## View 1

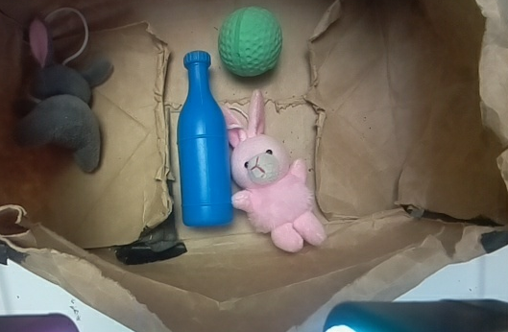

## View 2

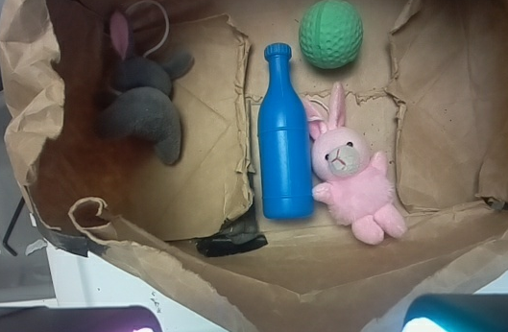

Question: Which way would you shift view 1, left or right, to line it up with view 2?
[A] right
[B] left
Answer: [A] right

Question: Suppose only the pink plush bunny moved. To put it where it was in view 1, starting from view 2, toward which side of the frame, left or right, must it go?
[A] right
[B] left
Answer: [B] left

